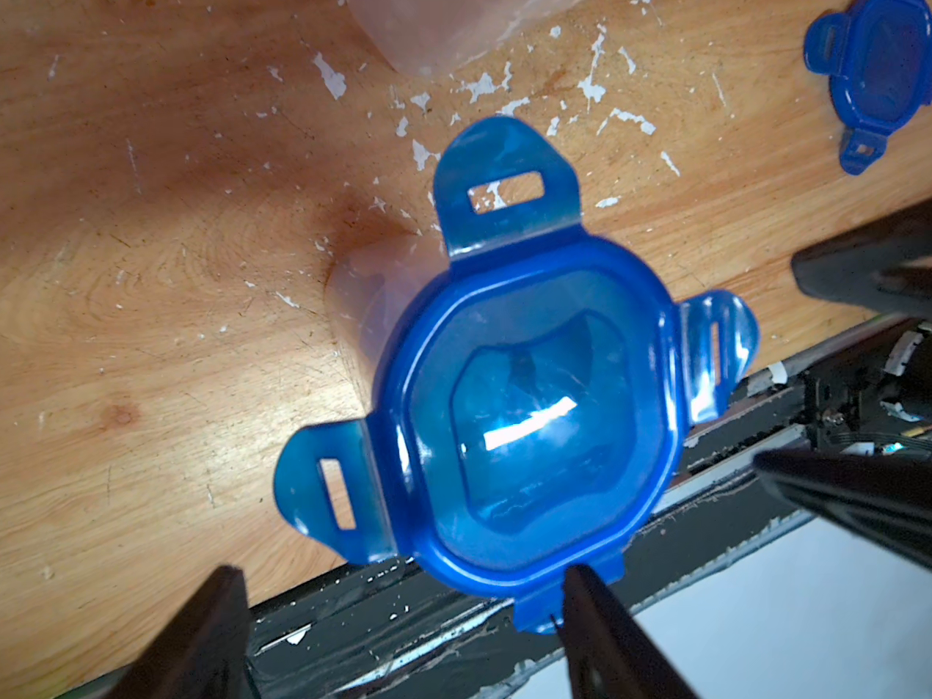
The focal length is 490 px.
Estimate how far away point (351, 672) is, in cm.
28.8
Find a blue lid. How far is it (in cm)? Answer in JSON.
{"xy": [550, 374], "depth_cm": 11.3}
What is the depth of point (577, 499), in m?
0.121
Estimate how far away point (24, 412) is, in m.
0.214
